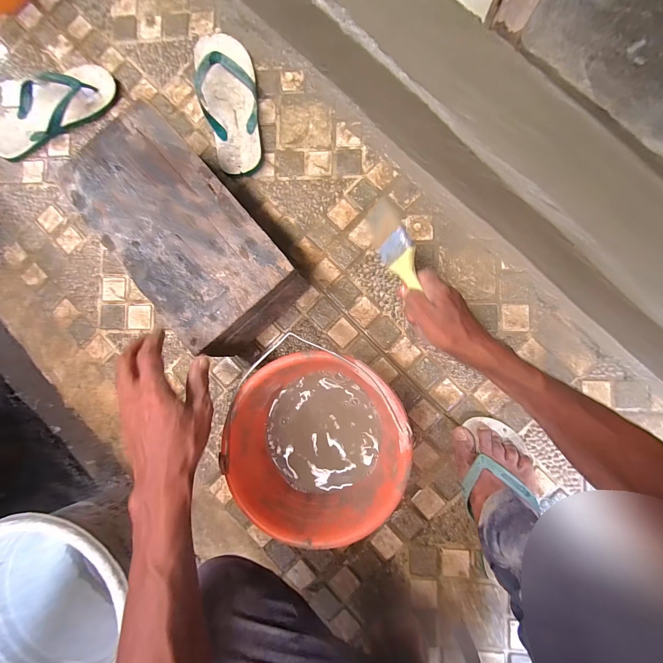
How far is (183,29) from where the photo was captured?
609mm

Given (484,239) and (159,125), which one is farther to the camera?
(484,239)

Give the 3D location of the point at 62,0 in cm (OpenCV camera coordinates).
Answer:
(-52.0, -64.1, 62.3)

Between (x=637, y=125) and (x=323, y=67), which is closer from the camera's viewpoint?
(x=637, y=125)

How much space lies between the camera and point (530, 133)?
0.44m

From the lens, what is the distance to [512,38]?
427 mm

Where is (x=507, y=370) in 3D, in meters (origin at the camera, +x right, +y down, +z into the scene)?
(0.191, 0.043, 0.349)

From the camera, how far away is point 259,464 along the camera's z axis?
474 millimetres

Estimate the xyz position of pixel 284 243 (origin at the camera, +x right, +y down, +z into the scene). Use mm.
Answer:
(-84, -158, 578)

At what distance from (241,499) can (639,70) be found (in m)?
0.69

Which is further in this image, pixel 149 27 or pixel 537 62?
pixel 149 27

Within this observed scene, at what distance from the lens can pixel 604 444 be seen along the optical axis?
305 mm

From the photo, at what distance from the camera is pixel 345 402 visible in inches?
19.49

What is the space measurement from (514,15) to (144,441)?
2.177 ft

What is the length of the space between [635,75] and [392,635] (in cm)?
83.4

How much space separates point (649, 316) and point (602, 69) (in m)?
0.31

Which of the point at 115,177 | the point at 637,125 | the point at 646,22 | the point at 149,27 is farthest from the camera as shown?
the point at 149,27

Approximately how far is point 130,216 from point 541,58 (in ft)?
1.95

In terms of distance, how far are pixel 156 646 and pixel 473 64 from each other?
737 mm

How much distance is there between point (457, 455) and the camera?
0.52 m

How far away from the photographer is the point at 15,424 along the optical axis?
74.1cm

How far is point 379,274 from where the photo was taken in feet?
1.86

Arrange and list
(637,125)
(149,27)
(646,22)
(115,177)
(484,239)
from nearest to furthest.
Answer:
(646,22), (637,125), (115,177), (484,239), (149,27)
